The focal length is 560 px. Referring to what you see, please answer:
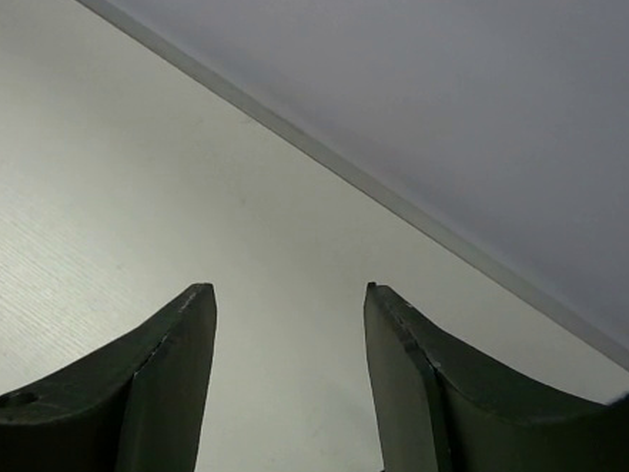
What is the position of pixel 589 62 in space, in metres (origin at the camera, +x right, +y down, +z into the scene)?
(0.200, -0.127, 0.412)

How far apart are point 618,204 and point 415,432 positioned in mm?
464

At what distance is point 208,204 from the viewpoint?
1.735ft

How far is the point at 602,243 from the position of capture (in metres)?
0.518

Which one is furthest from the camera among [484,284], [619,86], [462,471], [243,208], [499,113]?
[484,284]

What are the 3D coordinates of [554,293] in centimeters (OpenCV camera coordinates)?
(24.5, 5.8, 58.9)

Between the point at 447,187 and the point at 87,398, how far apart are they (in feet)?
1.733

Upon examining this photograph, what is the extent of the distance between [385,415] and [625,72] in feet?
1.263

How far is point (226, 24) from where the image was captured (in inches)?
22.35

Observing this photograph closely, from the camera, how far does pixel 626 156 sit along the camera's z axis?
448 mm

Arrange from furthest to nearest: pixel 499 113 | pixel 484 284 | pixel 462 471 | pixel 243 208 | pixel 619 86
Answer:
1. pixel 484 284
2. pixel 243 208
3. pixel 499 113
4. pixel 619 86
5. pixel 462 471

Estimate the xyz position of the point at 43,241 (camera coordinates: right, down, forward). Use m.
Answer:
(-0.231, 0.005, 0.467)

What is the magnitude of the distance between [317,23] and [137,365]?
0.475 meters

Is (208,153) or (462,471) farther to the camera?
(208,153)

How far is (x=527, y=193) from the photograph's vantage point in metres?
0.523

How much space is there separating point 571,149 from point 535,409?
452 mm

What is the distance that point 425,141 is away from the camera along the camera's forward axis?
542 millimetres

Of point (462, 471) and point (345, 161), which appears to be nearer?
point (462, 471)

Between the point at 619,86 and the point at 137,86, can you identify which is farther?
the point at 137,86

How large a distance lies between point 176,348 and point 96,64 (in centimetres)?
54.9

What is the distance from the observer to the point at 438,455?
75 millimetres

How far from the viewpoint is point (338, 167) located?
0.597 m

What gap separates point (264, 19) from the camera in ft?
1.760
